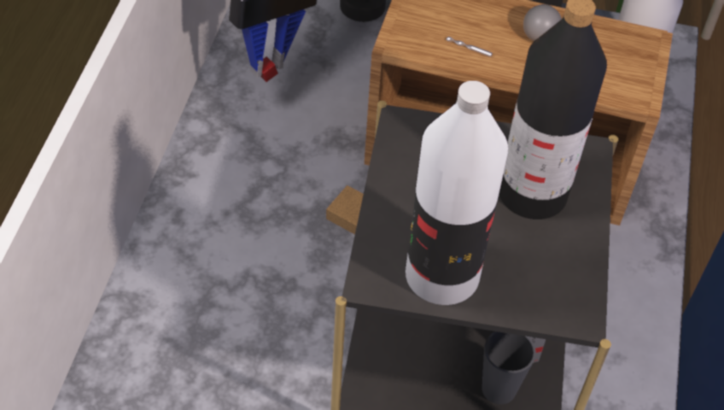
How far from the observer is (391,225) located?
139.6 cm

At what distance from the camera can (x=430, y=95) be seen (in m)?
1.945

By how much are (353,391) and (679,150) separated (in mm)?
720

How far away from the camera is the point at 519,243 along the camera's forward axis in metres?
1.388

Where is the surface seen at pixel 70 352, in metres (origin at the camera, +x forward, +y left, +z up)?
(1.600, 0.408, -0.206)

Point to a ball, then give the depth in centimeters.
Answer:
[540,20], 164.9 centimeters

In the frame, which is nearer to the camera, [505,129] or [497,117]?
[505,129]

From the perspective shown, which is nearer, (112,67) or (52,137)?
(52,137)

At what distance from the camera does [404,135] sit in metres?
1.487

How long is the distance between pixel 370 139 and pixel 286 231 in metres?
0.198

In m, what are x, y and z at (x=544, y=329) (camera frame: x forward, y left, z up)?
(1.314, -0.209, -0.143)

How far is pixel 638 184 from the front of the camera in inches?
73.34

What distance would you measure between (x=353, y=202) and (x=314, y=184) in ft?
0.290

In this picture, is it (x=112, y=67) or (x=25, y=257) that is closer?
(x=25, y=257)

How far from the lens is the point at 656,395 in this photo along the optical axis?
63.96 inches

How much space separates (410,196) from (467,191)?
26.7 centimetres

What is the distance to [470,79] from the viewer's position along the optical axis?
1.653 meters

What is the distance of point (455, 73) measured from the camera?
5.417 feet
